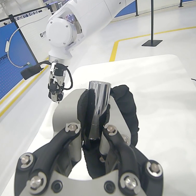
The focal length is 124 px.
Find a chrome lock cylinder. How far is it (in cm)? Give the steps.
Location: (99, 101)
Edges: (93, 139), (100, 81)
Apparent span = √((100 - 93)² + (139 - 81)²) = 58 px
Actual span ≈ 5.2 cm
Distance = focal length × actual span / apparent span = 124 × 5.2 / 58 = 11.1 cm
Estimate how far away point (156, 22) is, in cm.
324.6
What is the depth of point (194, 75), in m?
1.38
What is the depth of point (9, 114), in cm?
187.5
